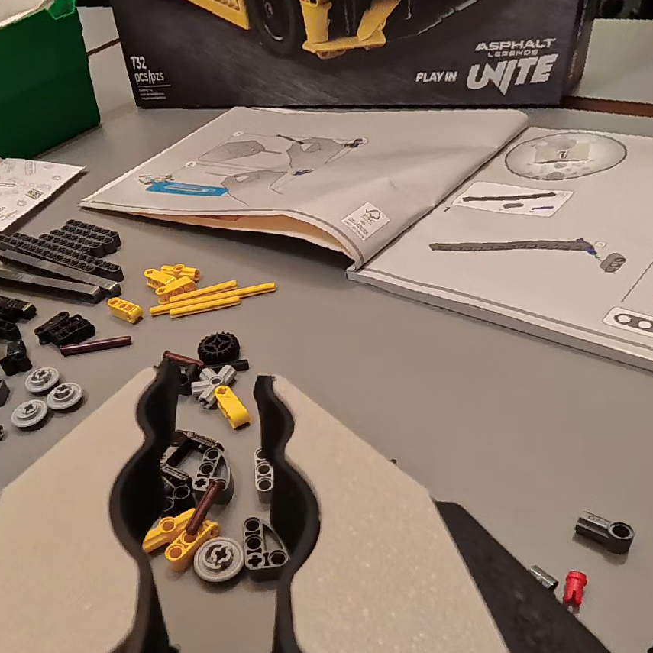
> Point (271, 351) and the open instruction booklet @ (602, 252): distance?
[a] 32.9 cm
[b] 64.9 cm
[c] 127.9 cm
[d] 16.7 cm
d
> Please tell me the depth of the open instruction booklet @ (602, 252) as seen from the camera.
[a] 33.8 cm
[b] 70.0 cm
a
> What's the distance from my viewpoint to point (441, 227)?
[a] 62.6 cm
[b] 37.4 cm
b
> How far away from the viewer does point (271, 351) sit?
[a] 30.8 cm
[b] 53.1 cm
a
> Camera-to-point (453, 514) range?
[a] 17.0 cm
[b] 9.3 cm
b
